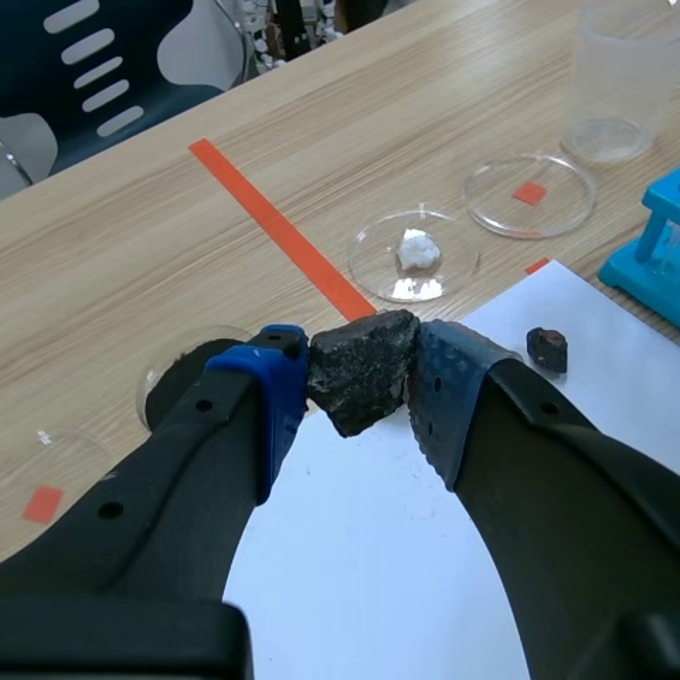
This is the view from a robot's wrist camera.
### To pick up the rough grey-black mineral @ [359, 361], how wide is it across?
Maybe 2.6 cm.

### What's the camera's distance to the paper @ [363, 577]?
It's about 27.3 cm away.

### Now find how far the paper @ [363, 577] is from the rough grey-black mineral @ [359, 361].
That's roughly 18.0 cm.

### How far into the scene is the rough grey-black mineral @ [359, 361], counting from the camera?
Looks like 13.0 cm.

